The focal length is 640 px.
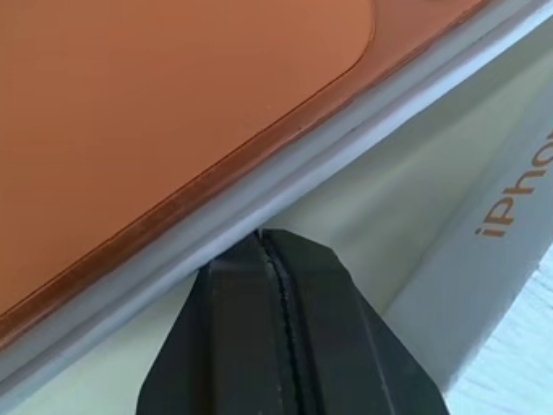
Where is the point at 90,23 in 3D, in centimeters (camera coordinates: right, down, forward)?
(-2.4, -2.4, 8.0)

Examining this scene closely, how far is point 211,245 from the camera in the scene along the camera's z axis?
8.5 cm

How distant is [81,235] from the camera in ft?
0.269

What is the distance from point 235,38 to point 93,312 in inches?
1.62

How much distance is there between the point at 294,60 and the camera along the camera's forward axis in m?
0.088

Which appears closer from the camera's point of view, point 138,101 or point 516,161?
point 138,101

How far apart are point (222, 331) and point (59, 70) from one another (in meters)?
0.039

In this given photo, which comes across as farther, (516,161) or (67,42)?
(516,161)

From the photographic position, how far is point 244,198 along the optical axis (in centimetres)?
8.7

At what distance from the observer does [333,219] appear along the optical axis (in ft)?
0.353

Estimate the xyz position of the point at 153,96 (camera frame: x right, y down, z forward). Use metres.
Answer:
(-0.016, -0.015, 0.083)

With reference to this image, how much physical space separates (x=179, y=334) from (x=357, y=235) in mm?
45

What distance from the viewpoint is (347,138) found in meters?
0.091

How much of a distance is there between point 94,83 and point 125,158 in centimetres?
1.0

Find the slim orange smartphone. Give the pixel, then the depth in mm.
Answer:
(20, 65), 78 mm

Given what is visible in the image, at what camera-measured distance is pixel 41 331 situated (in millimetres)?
81

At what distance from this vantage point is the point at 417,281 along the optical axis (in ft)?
0.368

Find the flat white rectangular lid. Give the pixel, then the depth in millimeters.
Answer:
(537,169), 110 millimeters

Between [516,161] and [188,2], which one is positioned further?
[516,161]
